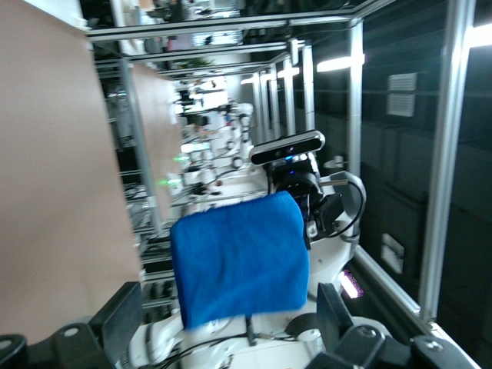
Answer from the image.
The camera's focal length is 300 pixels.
**Moving forward 70 mm along where it's aimed, does the hand stay short of the towel near (x=239, y=258)?**
yep

**Lateral offset, tool tip to the towel near (x=239, y=258)?**
Should be 2 mm right.

